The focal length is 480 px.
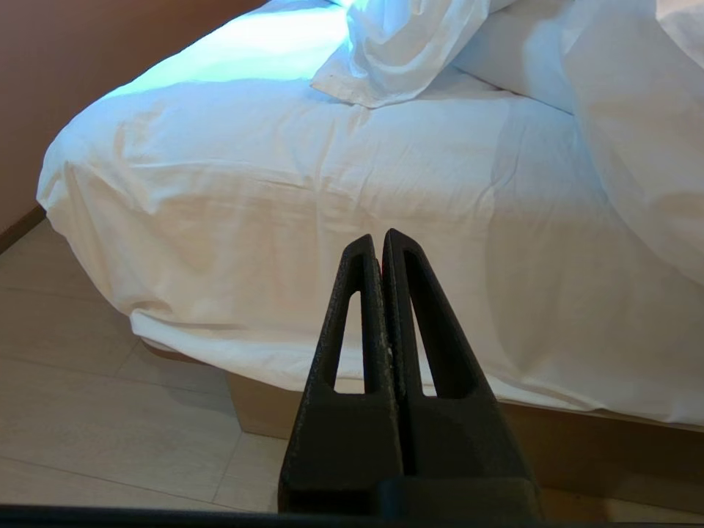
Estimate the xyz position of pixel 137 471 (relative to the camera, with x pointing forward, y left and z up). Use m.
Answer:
(0.790, 0.361, -0.349)

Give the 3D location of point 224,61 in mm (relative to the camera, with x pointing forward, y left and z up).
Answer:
(665, 177, 280)

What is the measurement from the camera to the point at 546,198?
0.43 m

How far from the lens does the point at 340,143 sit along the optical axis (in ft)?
1.60

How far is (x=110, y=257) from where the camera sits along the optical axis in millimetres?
574

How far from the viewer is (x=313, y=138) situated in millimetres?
492

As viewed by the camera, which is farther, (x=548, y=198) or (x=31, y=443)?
(x=31, y=443)

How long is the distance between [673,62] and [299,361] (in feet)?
1.46

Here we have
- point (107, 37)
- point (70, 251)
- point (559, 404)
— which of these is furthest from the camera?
point (107, 37)

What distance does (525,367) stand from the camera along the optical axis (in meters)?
0.51

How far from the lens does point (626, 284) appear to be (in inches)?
17.52

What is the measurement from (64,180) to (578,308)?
22.27 inches

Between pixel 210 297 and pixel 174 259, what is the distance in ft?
0.20

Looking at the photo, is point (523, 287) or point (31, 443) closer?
point (523, 287)

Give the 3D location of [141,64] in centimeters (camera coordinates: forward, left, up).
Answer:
(181.9, 80.4, 76.1)

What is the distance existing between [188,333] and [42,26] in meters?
1.29

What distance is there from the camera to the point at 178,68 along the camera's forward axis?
655 mm

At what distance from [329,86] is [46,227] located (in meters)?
1.23

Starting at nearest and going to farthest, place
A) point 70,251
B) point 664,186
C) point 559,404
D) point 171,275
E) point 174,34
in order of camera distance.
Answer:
point 664,186
point 559,404
point 171,275
point 70,251
point 174,34

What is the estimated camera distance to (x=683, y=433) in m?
0.60

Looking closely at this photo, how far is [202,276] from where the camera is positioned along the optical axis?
21.99 inches
